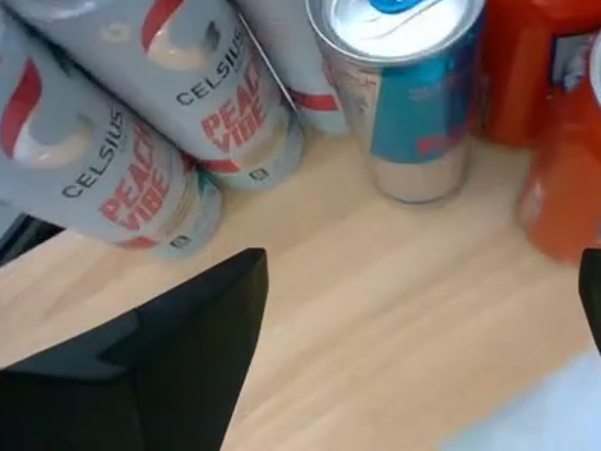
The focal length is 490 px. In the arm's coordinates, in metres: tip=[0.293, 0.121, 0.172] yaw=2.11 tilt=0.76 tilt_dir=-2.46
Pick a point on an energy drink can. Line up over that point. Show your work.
Energy drink can: at (407, 49)
Spot straight below the gripper: (434, 332)
Gap right in the image ≈ -0.002 m
Gap up in the image ≈ 0.062 m
Image right, in the arm's axes = (cos(yaw), sin(yaw)) = (cos(2.11), sin(2.11)) = (-0.513, 0.858)
Image up, in the arm's axes = (-sin(yaw), cos(yaw)) = (-0.858, -0.513)
Move = gap right × image right + gap up × image up = -0.002 × (-0.513, 0.858) + 0.062 × (-0.858, -0.513) = (-0.052, -0.034) m
Target = tip + move = (0.293, 0.121) + (-0.052, -0.034) = (0.241, 0.087) m
Length of the move = √((-0.052)² + (-0.034)²) = 0.062 m
Lined up already (within 0.02 m)? 0.062 ≥ 0.02, so no
